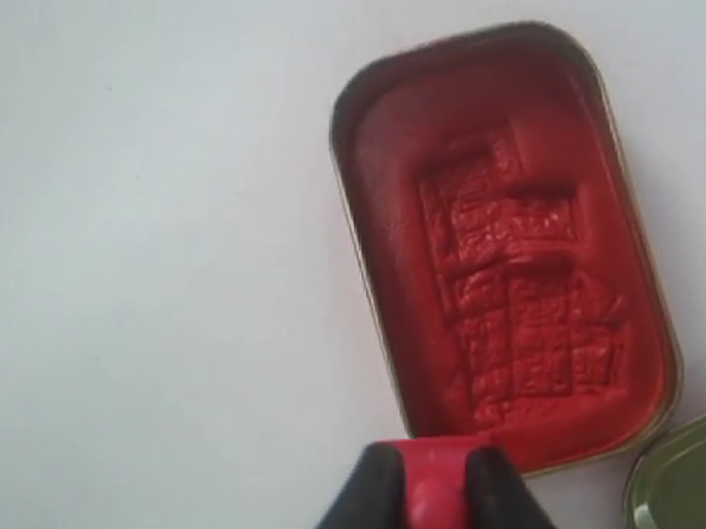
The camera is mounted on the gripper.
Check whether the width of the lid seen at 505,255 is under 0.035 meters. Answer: no
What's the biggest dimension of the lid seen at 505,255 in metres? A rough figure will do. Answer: 0.13 meters
